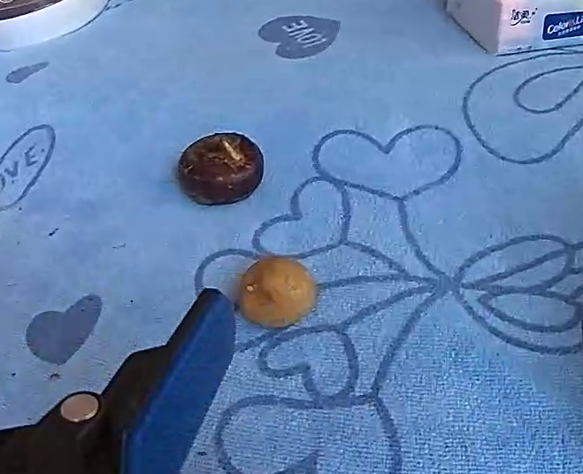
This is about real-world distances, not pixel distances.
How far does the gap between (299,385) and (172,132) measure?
0.574 feet

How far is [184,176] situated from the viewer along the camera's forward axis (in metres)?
0.256

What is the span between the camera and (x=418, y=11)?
16.10 inches

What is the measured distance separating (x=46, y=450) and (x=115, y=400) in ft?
0.053

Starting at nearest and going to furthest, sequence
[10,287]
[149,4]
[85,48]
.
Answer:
[10,287], [85,48], [149,4]

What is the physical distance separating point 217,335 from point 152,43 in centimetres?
33.7

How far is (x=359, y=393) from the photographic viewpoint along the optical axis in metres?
0.184

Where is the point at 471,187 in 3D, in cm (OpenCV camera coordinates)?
(8.7, -2.3, 25.3)

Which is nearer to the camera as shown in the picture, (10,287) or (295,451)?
(295,451)

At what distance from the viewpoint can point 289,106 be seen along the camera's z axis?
0.313m

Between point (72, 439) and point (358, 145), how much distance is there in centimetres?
23.2

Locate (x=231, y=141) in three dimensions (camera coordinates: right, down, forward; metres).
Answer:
(-0.030, -0.045, 0.259)

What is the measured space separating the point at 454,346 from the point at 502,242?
6.2 cm

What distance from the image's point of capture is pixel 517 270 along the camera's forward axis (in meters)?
0.214

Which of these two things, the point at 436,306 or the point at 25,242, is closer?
the point at 436,306

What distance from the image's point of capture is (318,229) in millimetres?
244

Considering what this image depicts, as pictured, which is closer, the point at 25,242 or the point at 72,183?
the point at 25,242

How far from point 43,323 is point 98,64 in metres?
0.229

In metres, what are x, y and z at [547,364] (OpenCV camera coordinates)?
(0.091, 0.050, 0.181)

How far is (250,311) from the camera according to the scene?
20.0 centimetres

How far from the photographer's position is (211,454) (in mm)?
172

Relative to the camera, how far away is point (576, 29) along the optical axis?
345 millimetres

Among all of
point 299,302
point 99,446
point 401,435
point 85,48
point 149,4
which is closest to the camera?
point 99,446
